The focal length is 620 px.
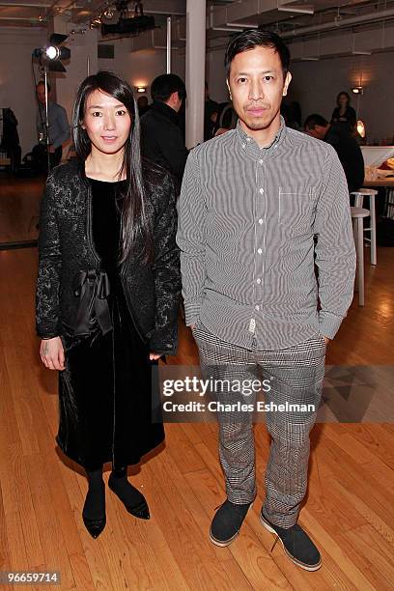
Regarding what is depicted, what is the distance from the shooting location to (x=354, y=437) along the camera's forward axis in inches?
116

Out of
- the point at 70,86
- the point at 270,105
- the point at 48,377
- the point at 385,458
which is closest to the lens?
the point at 270,105

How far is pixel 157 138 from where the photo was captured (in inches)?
153

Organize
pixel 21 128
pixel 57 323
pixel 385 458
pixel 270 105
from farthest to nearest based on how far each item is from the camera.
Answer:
pixel 21 128 > pixel 385 458 > pixel 57 323 > pixel 270 105

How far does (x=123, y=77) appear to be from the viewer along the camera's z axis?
1910 millimetres

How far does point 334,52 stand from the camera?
1338 cm

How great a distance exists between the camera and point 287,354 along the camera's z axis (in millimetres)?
1831

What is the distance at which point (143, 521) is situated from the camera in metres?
2.33

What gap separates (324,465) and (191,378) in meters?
1.13

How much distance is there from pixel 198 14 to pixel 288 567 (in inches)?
221

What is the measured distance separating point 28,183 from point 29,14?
3802mm

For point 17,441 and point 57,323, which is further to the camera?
point 17,441

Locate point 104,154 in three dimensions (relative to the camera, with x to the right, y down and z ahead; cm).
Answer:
(-29, -44, 195)

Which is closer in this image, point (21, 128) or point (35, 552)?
point (35, 552)

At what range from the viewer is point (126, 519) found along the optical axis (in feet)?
7.69

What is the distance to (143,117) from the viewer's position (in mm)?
3998

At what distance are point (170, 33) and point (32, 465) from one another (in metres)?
4.90

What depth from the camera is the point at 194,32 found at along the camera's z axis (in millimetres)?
6262

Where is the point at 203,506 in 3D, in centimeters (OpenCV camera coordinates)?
(2, 82, 242)

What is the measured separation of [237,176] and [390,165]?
5.40m

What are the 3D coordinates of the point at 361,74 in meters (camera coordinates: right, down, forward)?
(3.65, -4.89, 13.81)

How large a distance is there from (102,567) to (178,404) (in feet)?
4.59

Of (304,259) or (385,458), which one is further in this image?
(385,458)
